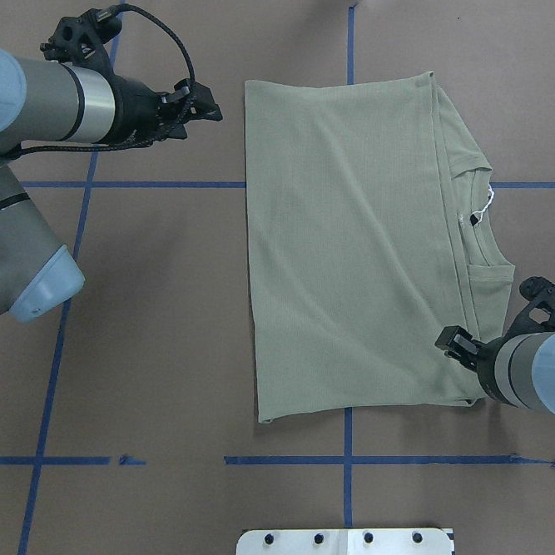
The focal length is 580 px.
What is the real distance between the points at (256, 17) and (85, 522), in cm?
82.3
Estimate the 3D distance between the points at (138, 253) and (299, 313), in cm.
26.2
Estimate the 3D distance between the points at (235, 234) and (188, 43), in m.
0.362
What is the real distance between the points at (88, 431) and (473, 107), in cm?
74.1
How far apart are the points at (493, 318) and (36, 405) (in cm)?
63.2
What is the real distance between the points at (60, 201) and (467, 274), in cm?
62.5
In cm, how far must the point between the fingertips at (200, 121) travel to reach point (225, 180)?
14.0
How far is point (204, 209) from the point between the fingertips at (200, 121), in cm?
15.8
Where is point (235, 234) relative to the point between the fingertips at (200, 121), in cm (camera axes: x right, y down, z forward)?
2.5, 14.6, 9.3
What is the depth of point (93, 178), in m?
0.897
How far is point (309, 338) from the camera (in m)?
0.777
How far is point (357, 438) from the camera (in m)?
0.765
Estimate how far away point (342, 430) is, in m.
0.767
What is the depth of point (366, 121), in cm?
93.0
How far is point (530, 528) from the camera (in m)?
0.730
